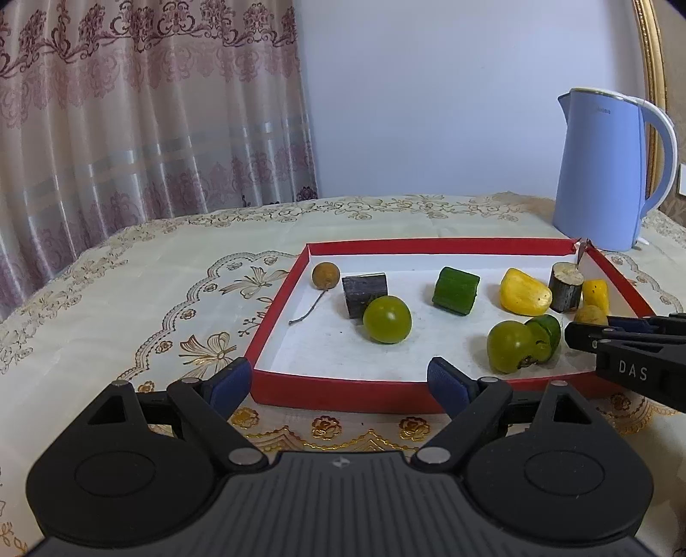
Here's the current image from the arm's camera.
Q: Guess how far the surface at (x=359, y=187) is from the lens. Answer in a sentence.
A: In camera coordinates, the surface at (x=359, y=187) has a depth of 125.0 centimetres.
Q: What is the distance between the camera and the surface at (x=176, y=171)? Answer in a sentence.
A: The depth of the surface at (x=176, y=171) is 85.1 centimetres.
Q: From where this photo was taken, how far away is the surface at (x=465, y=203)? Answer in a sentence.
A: From the viewpoint of this photo, the surface at (x=465, y=203) is 53.3 centimetres away.
